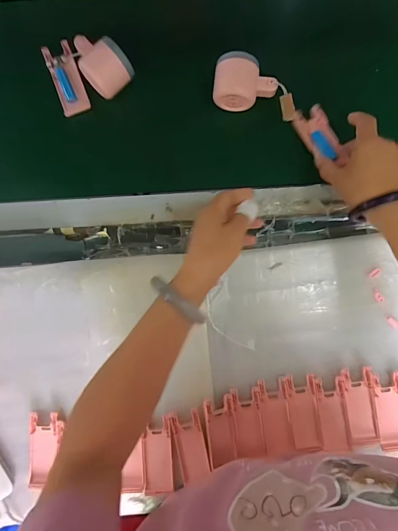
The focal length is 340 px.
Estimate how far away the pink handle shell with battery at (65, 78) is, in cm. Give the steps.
Opposite edges: (61, 40), (86, 111)
True size: about 10.8 cm
Size in the image = sqrt((86 - 61)^2 + (111 - 40)^2) = 75 px
Depth = focal length * true size / size in the image = 340 * 10.8 / 75 = 49.0 cm
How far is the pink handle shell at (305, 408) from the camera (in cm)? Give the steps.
Opposite edges: (307, 375), (318, 450)
True size: about 10.4 cm
Size in the image = sqrt((318 - 307)^2 + (450 - 375)^2) = 76 px
Depth = focal length * true size / size in the image = 340 * 10.4 / 76 = 46.5 cm
